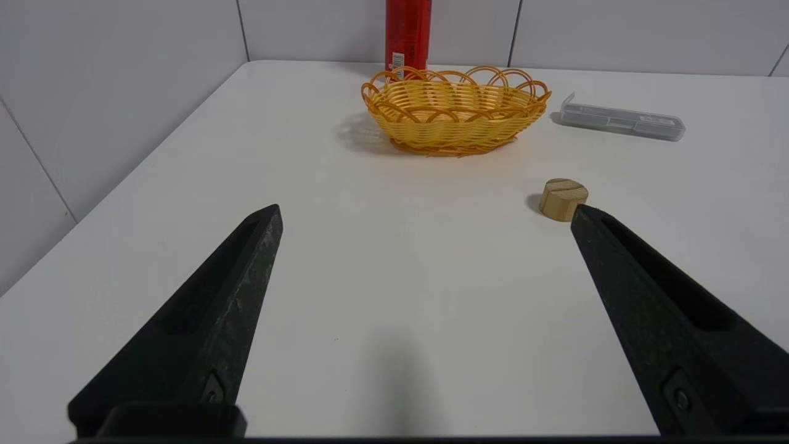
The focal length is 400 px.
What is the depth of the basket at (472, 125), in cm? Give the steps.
Physical size: about 16.3 cm
Opposite edges: (369, 112), (544, 110)
Size in the image = sqrt((544 - 369)^2 + (112 - 110)^2) = 175 px
Depth = focal length * physical size / size in the image = 400 * 16.3 / 175 = 37.3 cm
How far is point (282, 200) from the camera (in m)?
0.321
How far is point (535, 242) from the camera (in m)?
0.286
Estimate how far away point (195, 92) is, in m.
0.470
